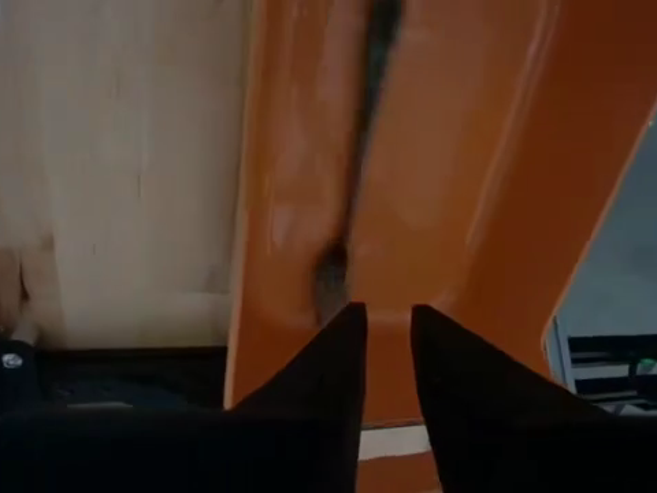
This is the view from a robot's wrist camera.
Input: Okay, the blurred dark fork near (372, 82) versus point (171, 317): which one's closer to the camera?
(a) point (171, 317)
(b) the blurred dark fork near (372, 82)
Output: (b) the blurred dark fork near (372, 82)
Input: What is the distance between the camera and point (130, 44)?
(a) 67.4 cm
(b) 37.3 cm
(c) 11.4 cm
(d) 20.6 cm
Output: (d) 20.6 cm
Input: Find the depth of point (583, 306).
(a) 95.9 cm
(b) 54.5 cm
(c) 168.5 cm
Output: (c) 168.5 cm
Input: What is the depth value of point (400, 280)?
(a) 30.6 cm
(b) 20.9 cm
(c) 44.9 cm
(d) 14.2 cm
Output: (a) 30.6 cm
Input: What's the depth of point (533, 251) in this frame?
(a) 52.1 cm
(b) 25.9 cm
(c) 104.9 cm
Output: (b) 25.9 cm
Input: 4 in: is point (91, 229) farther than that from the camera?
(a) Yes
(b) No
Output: (a) Yes
